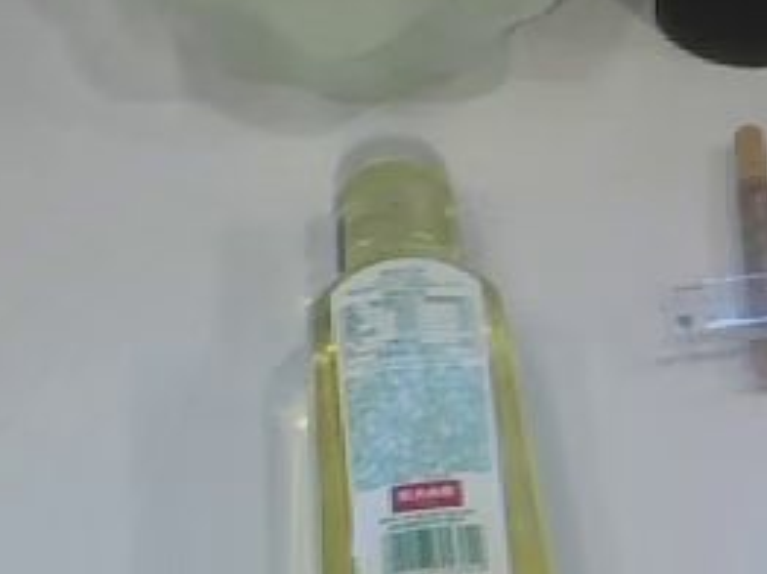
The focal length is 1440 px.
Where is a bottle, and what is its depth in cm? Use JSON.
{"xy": [431, 540], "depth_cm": 36.0}
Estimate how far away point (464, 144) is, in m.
0.56
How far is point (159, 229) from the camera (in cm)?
51.7
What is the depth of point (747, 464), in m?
0.46
